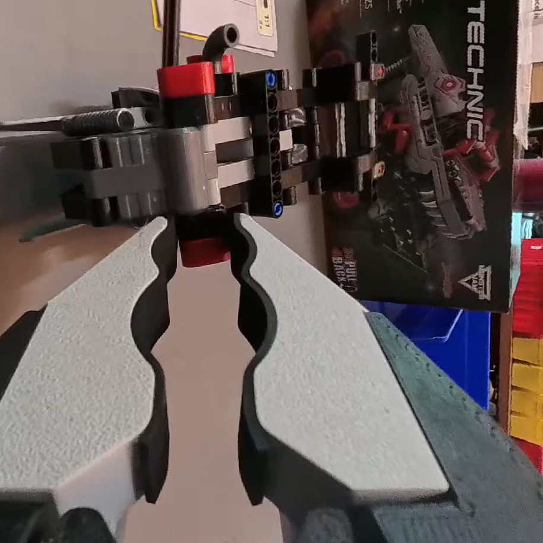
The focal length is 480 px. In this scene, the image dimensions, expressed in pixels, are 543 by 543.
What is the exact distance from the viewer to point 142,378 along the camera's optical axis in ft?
0.254

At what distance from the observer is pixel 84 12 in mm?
193

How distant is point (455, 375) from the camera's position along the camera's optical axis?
0.670 metres

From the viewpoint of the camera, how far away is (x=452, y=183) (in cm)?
37.3

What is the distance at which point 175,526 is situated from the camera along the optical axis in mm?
270

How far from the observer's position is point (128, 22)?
0.216 metres

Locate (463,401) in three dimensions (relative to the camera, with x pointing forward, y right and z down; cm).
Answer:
(8.2, 2.9, 2.1)

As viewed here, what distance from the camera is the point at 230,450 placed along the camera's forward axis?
318mm

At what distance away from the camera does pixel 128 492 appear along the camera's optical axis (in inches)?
2.78

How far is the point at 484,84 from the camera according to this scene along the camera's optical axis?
0.343 m
